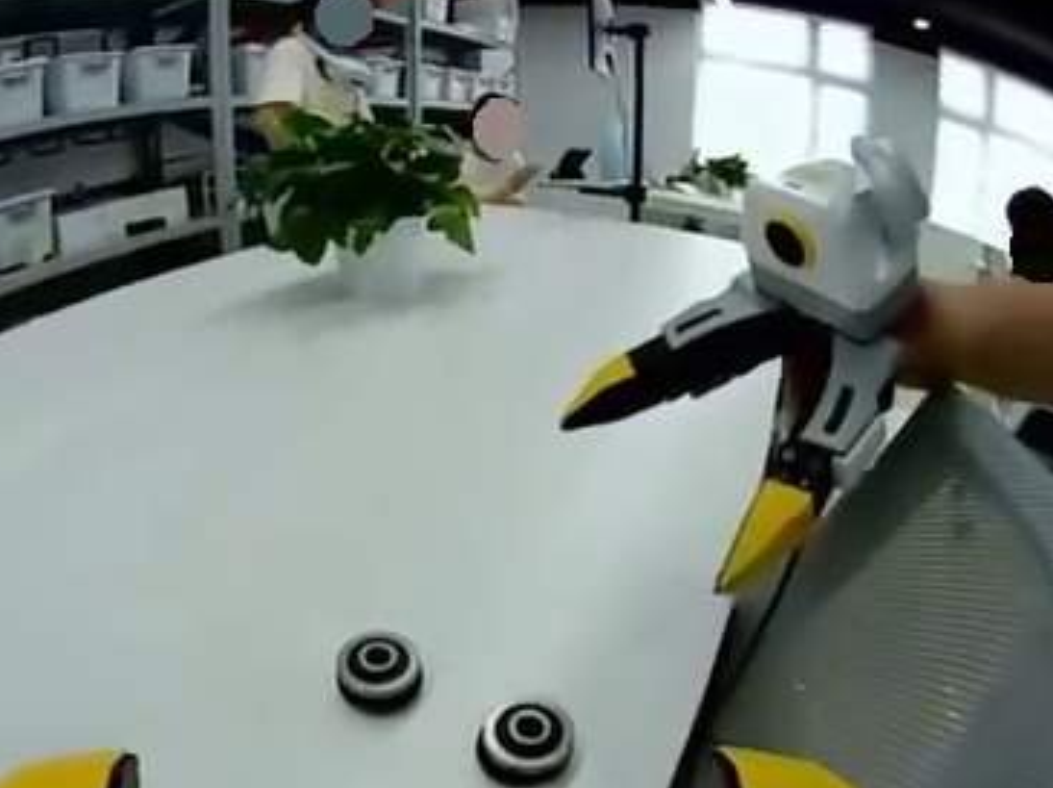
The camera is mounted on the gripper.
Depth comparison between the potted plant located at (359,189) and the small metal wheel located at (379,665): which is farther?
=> The potted plant.
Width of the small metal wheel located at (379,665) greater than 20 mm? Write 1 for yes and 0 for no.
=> 1
